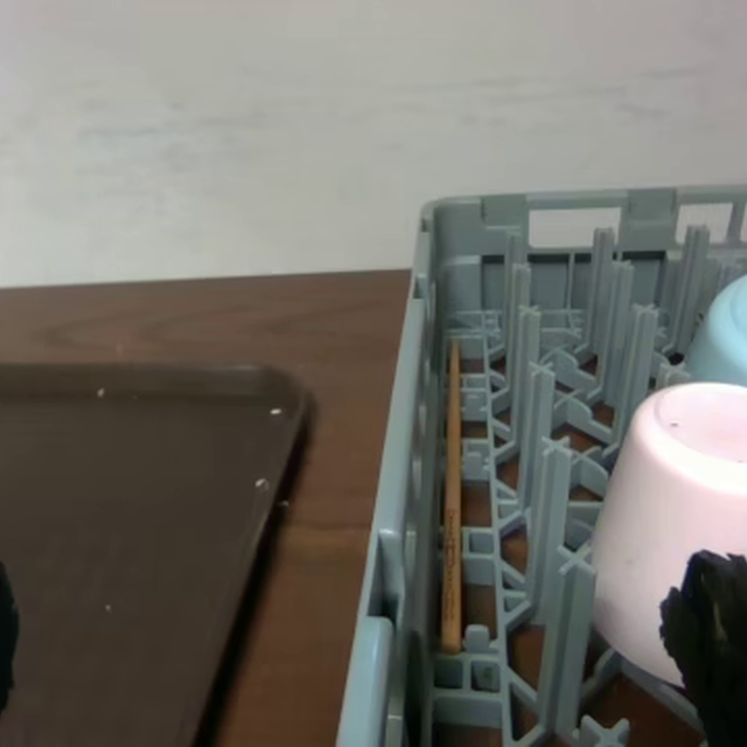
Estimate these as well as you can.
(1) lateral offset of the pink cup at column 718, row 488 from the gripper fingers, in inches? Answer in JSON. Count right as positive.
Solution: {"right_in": 4.5}
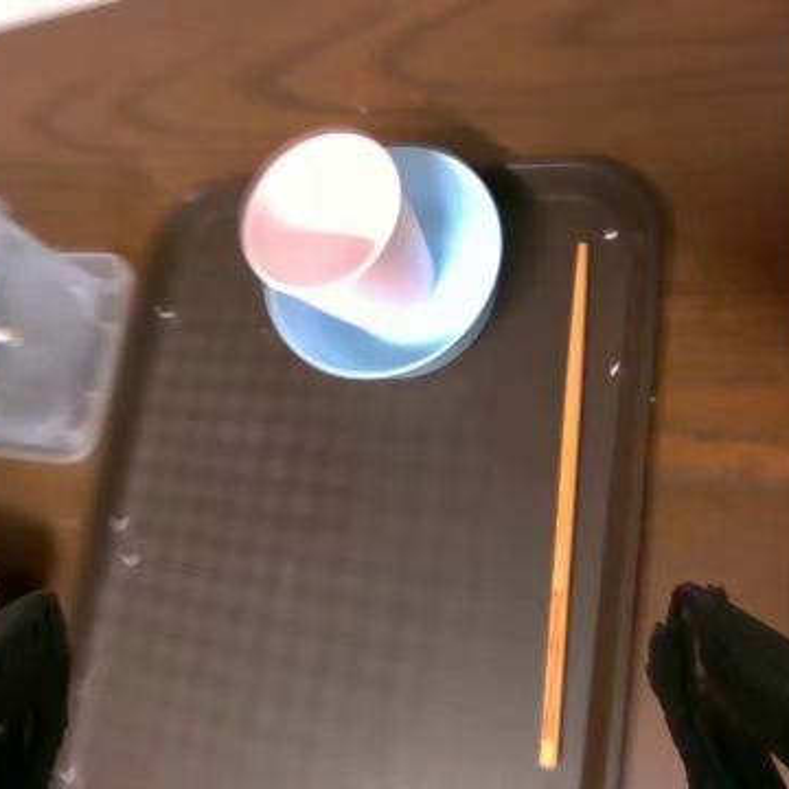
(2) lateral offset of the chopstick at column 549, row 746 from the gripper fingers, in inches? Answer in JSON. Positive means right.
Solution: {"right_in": 3.4}
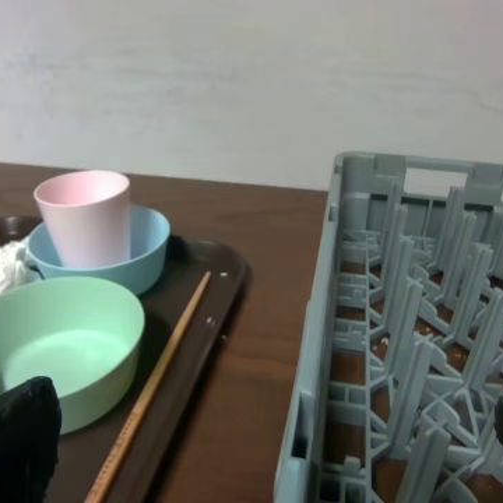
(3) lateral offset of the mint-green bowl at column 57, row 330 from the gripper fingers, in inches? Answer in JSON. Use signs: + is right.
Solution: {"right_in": -6.4}
